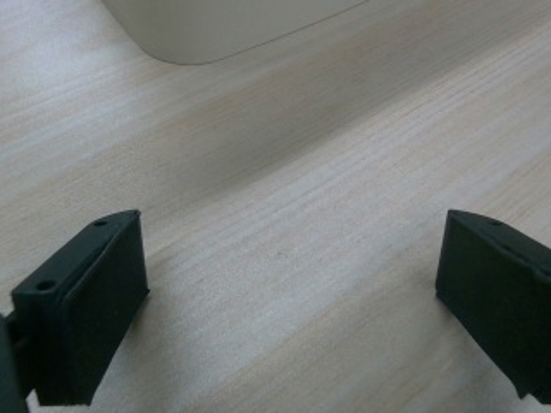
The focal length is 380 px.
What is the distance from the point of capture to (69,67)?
0.14 m

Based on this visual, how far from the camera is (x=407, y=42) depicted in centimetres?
15.8

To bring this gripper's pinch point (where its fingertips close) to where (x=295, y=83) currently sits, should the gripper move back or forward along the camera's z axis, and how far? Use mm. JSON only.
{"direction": "forward", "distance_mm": 30}

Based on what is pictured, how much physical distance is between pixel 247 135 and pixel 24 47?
0.335ft

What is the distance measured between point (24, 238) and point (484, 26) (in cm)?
19.6

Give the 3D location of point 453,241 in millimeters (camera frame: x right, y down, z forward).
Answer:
(40, 8, 85)

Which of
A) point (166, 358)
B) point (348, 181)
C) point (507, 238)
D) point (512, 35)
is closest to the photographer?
point (507, 238)

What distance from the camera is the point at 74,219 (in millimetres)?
112

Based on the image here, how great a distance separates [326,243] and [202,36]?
0.09 m

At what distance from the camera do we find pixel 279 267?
10.8 centimetres

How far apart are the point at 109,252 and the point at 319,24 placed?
135 millimetres

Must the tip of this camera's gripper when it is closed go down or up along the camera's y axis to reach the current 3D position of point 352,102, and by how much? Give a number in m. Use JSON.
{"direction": "up", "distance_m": 0.046}

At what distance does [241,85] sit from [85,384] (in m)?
0.11

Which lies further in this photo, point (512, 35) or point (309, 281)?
point (512, 35)

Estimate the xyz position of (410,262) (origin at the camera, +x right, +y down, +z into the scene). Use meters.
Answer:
(0.039, 0.016, 0.110)

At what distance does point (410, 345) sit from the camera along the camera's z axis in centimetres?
9.9

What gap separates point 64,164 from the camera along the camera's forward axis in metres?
0.12

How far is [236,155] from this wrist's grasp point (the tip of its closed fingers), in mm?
33

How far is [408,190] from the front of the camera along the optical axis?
12.2cm

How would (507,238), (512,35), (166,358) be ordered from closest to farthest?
(507,238)
(166,358)
(512,35)

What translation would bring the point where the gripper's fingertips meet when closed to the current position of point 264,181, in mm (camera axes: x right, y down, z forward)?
(-10, -16, 8)

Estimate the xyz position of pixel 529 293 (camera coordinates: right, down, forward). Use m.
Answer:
(0.044, 0.015, 0.065)

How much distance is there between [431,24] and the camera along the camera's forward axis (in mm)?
164

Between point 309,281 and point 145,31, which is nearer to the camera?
point 309,281

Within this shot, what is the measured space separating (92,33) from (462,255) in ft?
0.53

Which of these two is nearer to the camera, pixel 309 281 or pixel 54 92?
pixel 309 281

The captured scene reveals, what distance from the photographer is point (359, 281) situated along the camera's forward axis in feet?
0.35
